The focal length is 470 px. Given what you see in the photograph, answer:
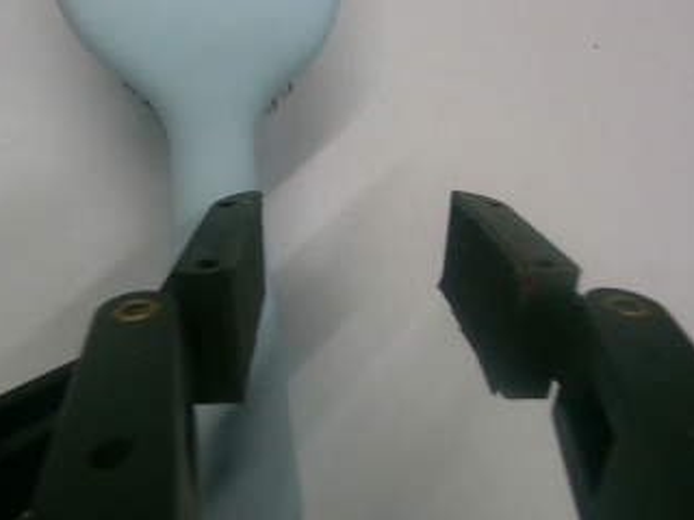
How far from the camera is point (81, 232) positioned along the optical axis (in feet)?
0.41

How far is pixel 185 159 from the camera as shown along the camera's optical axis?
4.06 inches

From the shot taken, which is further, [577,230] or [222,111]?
[577,230]

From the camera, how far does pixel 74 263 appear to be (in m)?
0.12

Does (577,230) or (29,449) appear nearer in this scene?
(29,449)

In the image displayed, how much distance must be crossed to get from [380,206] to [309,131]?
0.03 metres

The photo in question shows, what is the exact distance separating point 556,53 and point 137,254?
161 mm

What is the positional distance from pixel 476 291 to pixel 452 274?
13mm

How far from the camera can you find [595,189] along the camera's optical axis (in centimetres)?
16.7

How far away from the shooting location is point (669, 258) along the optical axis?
0.557 ft

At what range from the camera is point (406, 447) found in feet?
0.44

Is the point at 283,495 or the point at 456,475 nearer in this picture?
the point at 283,495

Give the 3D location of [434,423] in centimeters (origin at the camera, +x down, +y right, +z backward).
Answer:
(4.8, 2.5, -13.8)

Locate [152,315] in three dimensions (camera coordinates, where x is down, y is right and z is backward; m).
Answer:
(0.009, -0.031, -0.073)

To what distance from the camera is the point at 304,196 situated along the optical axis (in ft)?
0.46

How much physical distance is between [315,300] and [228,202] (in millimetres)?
46

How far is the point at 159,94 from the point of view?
0.11 meters

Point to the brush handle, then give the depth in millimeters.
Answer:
(209, 163), 103 millimeters
